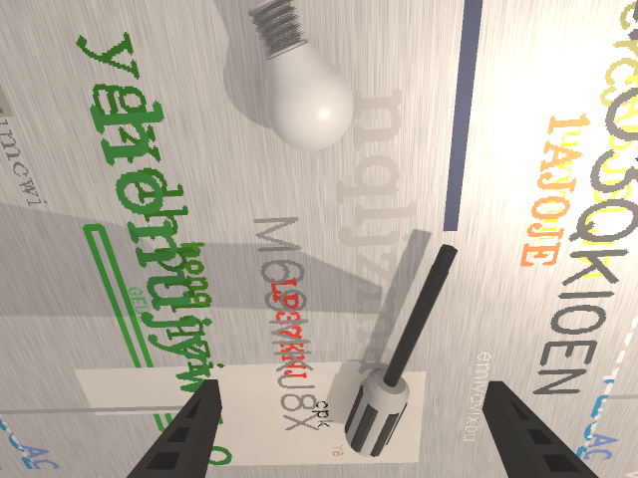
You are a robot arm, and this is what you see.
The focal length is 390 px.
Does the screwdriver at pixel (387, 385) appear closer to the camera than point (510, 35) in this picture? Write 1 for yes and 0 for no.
0
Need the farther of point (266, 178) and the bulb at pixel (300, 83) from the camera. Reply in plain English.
Point (266, 178) is more distant.
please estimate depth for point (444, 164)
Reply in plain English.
Approximately 14.8 cm.
